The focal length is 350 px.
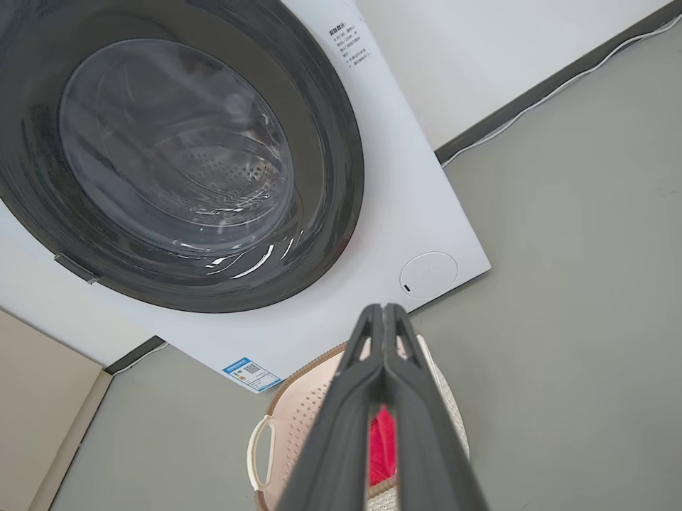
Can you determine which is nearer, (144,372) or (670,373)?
(670,373)

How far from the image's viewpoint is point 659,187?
563 mm

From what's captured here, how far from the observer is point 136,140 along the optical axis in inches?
21.68

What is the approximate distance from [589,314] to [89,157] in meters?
0.777

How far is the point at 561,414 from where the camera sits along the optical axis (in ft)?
1.373

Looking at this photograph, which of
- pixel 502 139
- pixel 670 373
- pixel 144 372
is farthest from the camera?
pixel 144 372

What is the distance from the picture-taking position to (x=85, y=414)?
4.584 feet

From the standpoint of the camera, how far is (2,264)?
125.8 cm

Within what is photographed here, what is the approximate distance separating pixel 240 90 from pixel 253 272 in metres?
0.278

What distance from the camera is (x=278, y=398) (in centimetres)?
60.4

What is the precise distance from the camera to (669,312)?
415 mm

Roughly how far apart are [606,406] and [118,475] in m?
1.282

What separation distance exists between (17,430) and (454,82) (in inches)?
68.96

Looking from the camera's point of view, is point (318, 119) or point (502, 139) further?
point (502, 139)

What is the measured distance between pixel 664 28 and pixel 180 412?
1.755 meters

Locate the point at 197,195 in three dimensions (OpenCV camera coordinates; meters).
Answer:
(-0.229, -0.096, 0.599)

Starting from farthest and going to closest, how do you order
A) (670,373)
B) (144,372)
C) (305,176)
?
1. (144,372)
2. (305,176)
3. (670,373)

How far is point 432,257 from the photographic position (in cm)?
64.3

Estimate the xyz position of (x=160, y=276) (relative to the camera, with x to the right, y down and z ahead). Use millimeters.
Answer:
(-298, 36, 611)

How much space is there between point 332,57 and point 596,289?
1.692 ft

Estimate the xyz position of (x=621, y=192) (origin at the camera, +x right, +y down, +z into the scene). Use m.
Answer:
(0.527, -0.121, 0.610)

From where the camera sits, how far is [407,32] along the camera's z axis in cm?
86.2

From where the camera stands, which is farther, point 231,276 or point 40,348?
point 40,348
